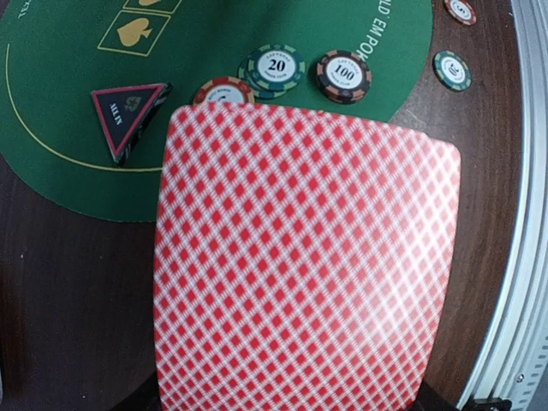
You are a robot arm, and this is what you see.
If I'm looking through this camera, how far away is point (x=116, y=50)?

About 184 millimeters from the camera.

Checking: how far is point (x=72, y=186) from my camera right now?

About 179 millimeters.

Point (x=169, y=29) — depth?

Maybe 187 millimeters.

